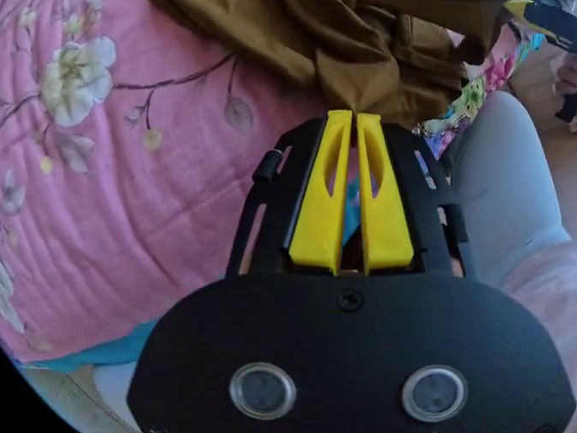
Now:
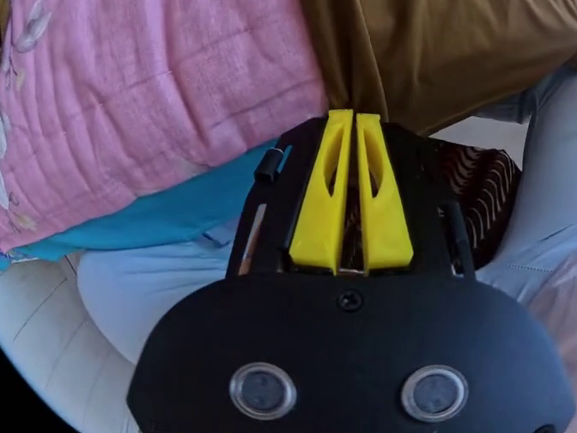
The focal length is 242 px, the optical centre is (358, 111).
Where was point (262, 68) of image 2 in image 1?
[205, 235]
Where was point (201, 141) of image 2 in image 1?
[175, 286]
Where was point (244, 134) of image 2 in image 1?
[203, 275]
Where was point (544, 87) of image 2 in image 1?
[456, 149]
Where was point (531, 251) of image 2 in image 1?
hidden
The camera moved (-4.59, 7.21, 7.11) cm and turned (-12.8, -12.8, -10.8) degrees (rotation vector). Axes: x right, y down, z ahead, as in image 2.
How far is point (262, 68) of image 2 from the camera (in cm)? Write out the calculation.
Match in image 1: (205, 235)
Lens distortion: too large to triangulate
Estimated depth: about 15.5 cm
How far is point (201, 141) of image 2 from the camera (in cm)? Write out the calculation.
Match in image 1: (175, 286)
Lens distortion: too large to triangulate
Estimated depth: about 15.1 cm
